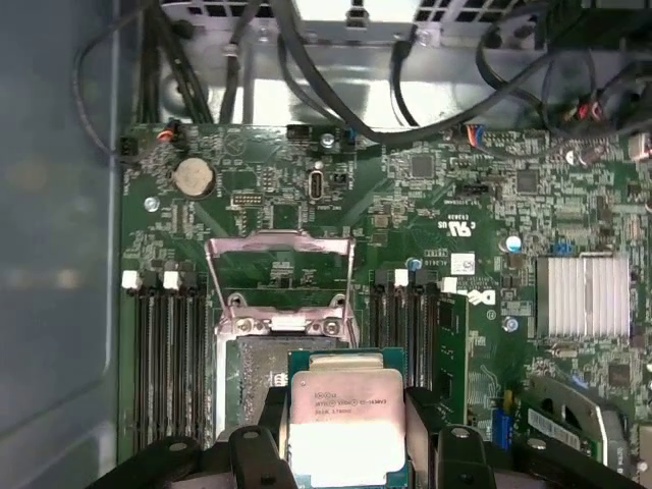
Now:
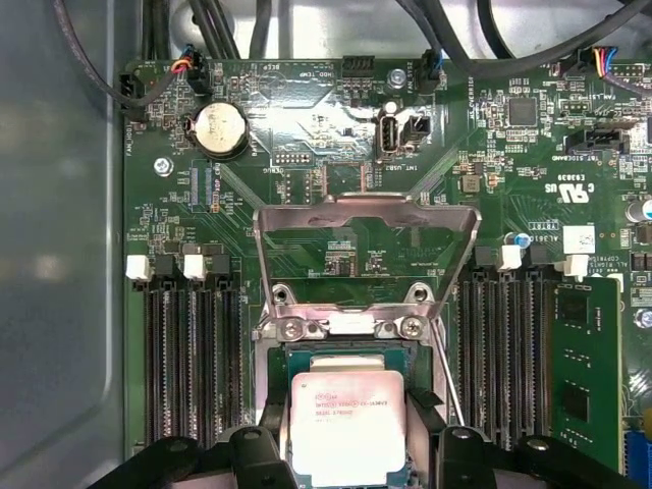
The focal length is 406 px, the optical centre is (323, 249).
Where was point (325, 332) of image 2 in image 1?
[268, 329]
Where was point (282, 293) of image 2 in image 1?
[238, 300]
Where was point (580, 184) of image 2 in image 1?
[464, 222]
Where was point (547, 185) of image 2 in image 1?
[439, 223]
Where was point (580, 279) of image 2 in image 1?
[449, 295]
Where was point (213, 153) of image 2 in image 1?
[188, 195]
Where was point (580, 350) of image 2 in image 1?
[448, 347]
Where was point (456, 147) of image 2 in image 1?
[371, 192]
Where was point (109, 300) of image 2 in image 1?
[109, 302]
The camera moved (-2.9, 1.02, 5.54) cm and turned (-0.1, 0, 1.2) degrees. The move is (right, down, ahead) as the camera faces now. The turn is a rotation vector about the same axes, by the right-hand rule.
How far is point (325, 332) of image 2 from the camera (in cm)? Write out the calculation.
Match in image 1: (268, 329)
Lens distortion: small
With the camera's turn undone = (268, 329) rotated by (0.1, 0, -1.2) degrees = (270, 329)
Disparity in x = 270 − 325 = -55 px
Pixels from centre = 270 − 323 = -53 px
Depth = (focal length × move right − pixels from centre × move ahead) ÷ disparity = (406 × (-2.9) − (-53) × 5.54) ÷ (-55) = (-1177.4 − (-293.62)) ÷ (-55) = -883.78 ÷ (-55) = 16.1 cm
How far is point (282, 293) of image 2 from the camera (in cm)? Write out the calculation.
Match in image 1: (238, 300)
Lens distortion: small
With the camera's turn undone = (238, 300) rotated by (0.1, 0, -1.2) degrees = (239, 301)
Disparity in x = 239 − 282 = -43 px
Pixels from centre = 239 − 323 = -84 px
Depth = (focal length × move right − pixels from centre × move ahead) ÷ disparity = (406 × (-2.9) − (-84) × 5.54) ÷ (-43) = (-1177.4 − (-465.36)) ÷ (-43) = -712.04 ÷ (-43) = 16.6 cm
